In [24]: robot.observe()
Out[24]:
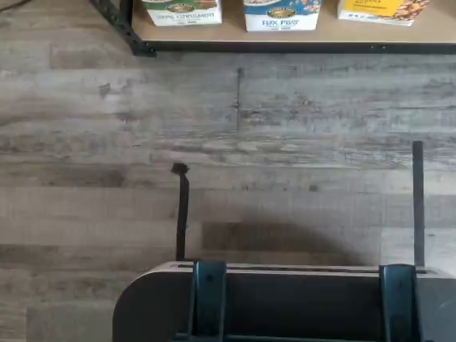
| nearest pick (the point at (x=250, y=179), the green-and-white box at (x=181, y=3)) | green-and-white box at (x=181, y=3) |
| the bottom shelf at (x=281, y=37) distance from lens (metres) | 0.898 |
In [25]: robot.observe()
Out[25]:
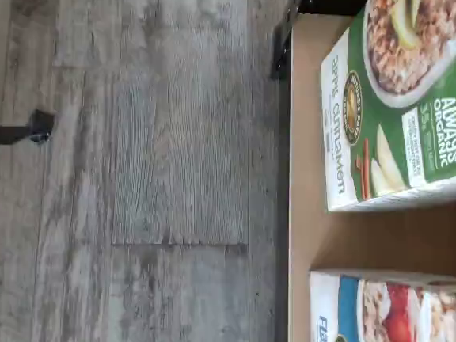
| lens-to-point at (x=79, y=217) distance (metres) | 0.466 |
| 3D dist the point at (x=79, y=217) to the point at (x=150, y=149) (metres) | 0.096 |
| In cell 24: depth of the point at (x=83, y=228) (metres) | 0.998 |
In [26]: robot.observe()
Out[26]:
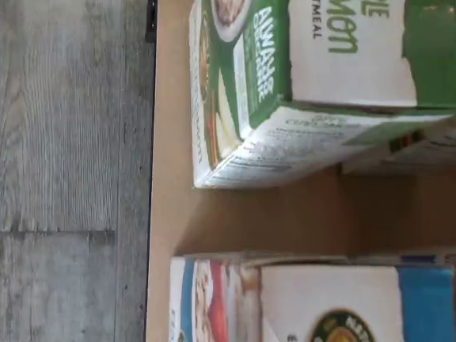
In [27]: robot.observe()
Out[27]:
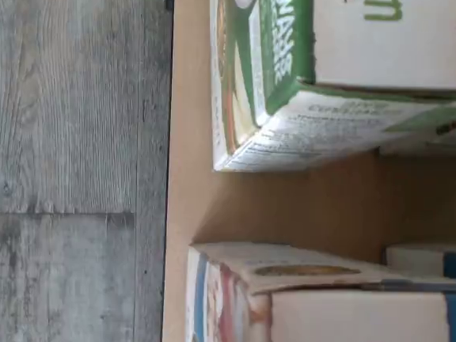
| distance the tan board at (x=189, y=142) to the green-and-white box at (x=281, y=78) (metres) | 0.194 |
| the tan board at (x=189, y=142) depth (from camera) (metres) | 0.316 |
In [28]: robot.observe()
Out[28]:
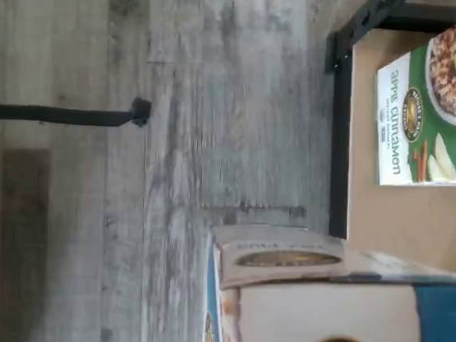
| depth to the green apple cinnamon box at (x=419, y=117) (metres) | 0.434 |
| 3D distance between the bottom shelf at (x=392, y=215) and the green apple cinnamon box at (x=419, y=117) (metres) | 0.136 |
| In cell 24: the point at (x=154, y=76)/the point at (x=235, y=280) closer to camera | point at (x=235, y=280) |
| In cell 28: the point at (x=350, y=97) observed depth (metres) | 0.537 |
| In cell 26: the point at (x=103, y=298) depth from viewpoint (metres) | 0.394 |
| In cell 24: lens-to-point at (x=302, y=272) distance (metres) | 0.648 |
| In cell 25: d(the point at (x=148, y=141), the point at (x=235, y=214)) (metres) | 0.116 |
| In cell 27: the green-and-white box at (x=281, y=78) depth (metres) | 0.127 |
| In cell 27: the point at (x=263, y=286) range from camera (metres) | 0.114 |
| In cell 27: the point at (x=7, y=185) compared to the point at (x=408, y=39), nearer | point at (x=408, y=39) |
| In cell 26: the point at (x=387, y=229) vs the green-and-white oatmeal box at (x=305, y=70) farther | point at (x=387, y=229) |
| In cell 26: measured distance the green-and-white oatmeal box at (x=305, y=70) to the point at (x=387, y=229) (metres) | 0.246 |
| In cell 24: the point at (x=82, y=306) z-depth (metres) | 0.991 |
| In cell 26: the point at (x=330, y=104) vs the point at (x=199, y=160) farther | point at (x=199, y=160) |
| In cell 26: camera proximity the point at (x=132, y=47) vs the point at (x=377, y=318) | point at (x=377, y=318) |
